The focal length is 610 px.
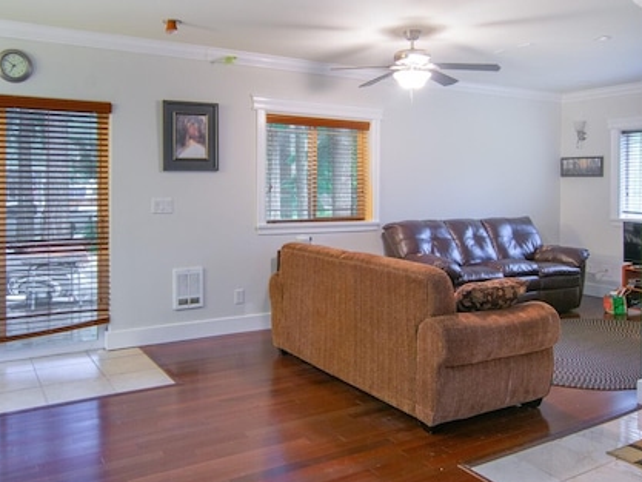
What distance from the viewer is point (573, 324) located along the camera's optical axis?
5.75m

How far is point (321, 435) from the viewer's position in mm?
3143

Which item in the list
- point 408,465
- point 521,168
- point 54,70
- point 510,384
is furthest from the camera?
point 521,168

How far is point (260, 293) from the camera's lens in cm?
561

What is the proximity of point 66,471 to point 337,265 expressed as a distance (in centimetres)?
195

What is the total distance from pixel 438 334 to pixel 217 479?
126cm

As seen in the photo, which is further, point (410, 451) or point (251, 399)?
point (251, 399)

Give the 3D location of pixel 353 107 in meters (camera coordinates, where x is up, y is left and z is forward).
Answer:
(1.32, -0.32, 6.08)

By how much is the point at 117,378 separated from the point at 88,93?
2222mm

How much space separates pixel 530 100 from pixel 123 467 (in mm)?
6453

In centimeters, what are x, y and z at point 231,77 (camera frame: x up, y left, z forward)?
(143, 79, 538)

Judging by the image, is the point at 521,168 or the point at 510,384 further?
the point at 521,168

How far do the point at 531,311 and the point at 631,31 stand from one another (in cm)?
267

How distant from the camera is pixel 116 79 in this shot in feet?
15.9

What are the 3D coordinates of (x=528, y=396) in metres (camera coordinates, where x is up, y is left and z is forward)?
(-0.88, -1.18, 3.44)

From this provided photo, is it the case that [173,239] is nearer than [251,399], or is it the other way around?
[251,399]

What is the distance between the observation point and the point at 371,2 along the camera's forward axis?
3.94 metres

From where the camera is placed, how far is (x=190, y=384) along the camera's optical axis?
13.1 feet

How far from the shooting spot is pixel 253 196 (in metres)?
5.53

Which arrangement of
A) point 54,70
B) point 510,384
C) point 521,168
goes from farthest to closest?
point 521,168 > point 54,70 > point 510,384

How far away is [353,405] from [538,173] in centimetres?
508

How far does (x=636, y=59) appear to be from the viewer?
18.7 feet

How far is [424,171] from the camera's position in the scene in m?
6.65
